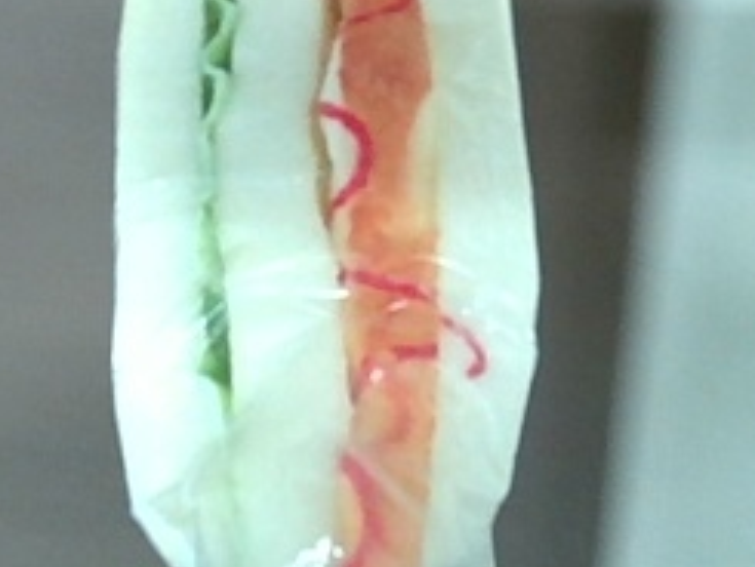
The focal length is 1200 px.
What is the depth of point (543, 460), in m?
0.27
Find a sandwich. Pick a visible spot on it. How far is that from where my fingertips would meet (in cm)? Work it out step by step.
Where the fingertips would meet: at (326, 522), depth ≈ 16.3 cm
Sandwich: at (325, 309), depth ≈ 12.7 cm
Ahead = object depth − fingertip depth = 12.7 − 16.3 = -3.6 cm
Right of the fingertips ≈ 0.3 cm
Down from the fingertips ≈ -3.4 cm
Distance = √(ahead² + right² + down²) = √((-3.6)² + 0.3² + (-3.4)²) = 5.0 cm
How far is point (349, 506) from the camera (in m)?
0.12
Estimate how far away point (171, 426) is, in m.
0.13
